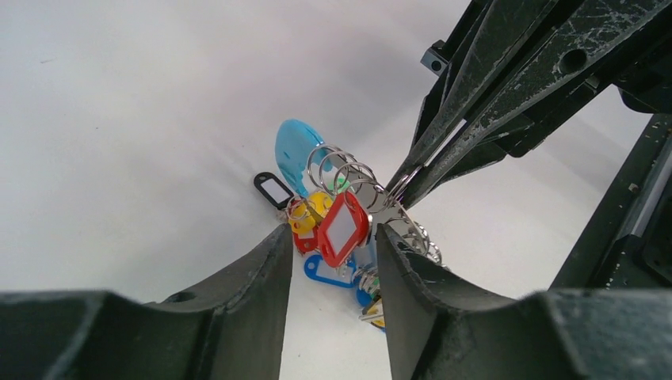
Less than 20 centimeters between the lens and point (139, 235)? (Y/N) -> N
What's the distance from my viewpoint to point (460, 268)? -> 31.2 centimeters
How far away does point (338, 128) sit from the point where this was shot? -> 37.6 centimeters
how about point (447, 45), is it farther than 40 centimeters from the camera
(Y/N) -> N
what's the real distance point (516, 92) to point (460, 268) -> 21.7 centimeters
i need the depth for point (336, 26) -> 47.3 centimeters
